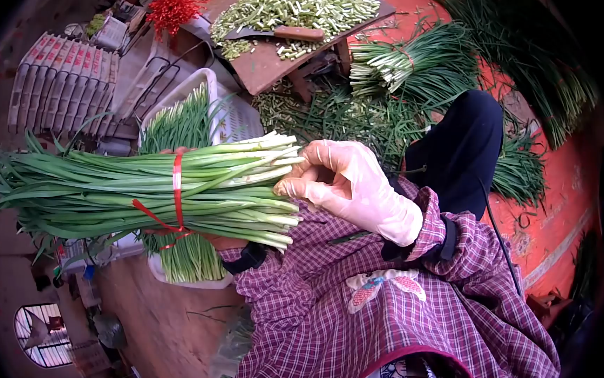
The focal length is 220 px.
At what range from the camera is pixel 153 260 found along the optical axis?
25.24 inches

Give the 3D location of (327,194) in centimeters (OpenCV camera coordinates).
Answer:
(2.3, 0.5, 19.8)

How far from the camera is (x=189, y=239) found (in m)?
0.531

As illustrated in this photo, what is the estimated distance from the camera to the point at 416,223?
19.3 cm

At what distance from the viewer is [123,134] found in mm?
1212

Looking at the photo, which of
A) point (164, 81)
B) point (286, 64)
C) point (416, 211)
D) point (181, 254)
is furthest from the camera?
point (164, 81)

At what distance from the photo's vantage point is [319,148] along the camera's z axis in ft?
0.678

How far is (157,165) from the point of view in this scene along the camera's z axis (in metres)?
0.170

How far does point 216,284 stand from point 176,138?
1.500 feet

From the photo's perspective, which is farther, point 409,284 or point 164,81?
point 164,81

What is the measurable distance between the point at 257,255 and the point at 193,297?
3.570ft

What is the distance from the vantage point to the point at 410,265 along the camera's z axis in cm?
30.8

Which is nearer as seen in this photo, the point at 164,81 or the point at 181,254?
the point at 181,254

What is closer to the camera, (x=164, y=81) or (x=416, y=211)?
(x=416, y=211)

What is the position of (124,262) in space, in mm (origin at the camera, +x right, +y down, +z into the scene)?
(-1787, 736, 1525)

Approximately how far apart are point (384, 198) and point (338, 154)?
6.0cm

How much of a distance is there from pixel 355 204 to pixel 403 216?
5.3cm

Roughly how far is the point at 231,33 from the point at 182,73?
57.0 centimetres

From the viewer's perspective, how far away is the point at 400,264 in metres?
0.311

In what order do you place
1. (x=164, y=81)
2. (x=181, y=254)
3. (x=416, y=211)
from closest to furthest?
1. (x=416, y=211)
2. (x=181, y=254)
3. (x=164, y=81)

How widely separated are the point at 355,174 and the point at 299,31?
14.86 inches

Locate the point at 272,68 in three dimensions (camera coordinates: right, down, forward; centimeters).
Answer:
(-6.2, -27.2, 42.7)

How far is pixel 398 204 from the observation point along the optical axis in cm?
20.0
